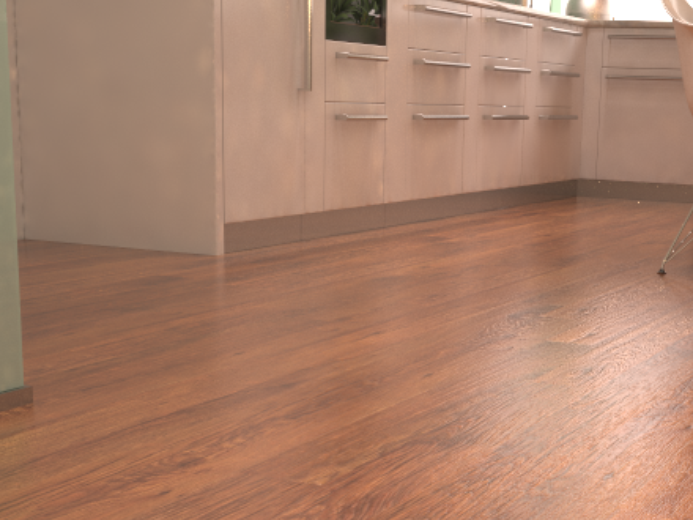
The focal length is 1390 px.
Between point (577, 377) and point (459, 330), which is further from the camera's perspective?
point (459, 330)

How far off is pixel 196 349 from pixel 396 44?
9.15ft

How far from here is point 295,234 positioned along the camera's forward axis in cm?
476

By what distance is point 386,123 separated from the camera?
5290 millimetres

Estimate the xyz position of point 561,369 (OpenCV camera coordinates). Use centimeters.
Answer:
(41, 20, 260)

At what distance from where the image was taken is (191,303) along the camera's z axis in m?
3.34

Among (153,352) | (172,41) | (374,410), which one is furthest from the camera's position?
(172,41)

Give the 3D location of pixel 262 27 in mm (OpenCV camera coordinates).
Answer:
(-252, -708, 4472)

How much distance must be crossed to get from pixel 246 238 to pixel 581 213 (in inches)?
89.0

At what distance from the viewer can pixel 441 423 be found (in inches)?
84.7

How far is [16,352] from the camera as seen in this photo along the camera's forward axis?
2.23m

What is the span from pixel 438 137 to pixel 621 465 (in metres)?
3.90

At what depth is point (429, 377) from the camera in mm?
2507

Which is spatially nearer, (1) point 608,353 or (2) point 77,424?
(2) point 77,424

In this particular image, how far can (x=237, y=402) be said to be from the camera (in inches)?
89.6

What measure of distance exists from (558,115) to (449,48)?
4.21 ft

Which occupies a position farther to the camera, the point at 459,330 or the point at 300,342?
the point at 459,330

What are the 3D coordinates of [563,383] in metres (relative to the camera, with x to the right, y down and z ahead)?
(0.39, 0.22, 2.47)

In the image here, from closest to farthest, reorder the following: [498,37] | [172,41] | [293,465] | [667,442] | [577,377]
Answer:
1. [293,465]
2. [667,442]
3. [577,377]
4. [172,41]
5. [498,37]

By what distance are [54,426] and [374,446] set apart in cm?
48

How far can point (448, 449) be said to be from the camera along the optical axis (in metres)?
1.98

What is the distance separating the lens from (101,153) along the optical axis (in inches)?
176

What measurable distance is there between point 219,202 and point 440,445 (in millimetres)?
2400
